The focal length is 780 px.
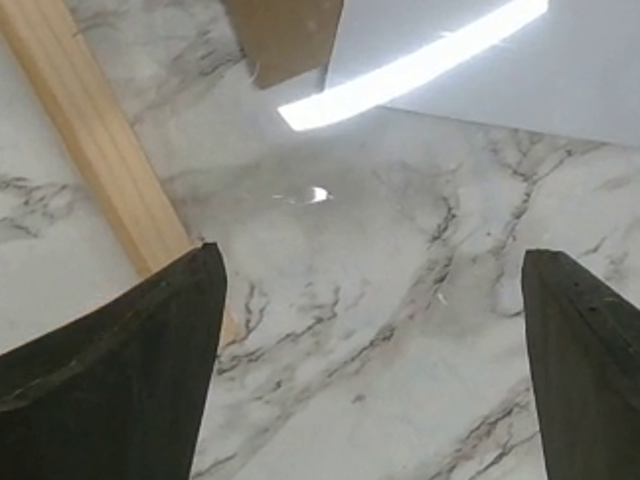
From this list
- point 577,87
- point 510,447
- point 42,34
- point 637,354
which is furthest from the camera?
point 510,447

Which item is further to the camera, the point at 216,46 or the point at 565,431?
the point at 216,46

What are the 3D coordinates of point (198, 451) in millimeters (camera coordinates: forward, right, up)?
(296, -43, -76)

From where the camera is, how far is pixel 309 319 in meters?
0.290

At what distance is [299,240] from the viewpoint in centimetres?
27.5

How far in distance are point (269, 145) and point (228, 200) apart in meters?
0.023

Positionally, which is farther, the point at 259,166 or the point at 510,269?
the point at 510,269

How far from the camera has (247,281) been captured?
275 millimetres

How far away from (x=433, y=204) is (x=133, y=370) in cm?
19.7

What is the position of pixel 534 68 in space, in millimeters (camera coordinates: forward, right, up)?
(278, 80, 64)

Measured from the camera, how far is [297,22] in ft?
0.797

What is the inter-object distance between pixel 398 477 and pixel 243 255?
0.129m

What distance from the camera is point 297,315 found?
0.287 metres

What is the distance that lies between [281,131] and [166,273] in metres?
0.134

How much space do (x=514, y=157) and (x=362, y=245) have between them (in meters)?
0.068

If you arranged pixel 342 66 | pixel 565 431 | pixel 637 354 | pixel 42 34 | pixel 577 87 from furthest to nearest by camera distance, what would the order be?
1. pixel 577 87
2. pixel 342 66
3. pixel 42 34
4. pixel 565 431
5. pixel 637 354

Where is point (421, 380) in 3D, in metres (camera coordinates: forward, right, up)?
(0.319, 0.042, -0.057)

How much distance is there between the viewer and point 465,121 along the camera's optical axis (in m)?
0.278

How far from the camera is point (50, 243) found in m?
0.248

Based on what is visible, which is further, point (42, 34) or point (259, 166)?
point (259, 166)

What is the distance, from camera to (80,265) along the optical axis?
0.831 ft

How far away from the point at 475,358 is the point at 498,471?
6.6cm

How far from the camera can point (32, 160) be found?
23.6 centimetres
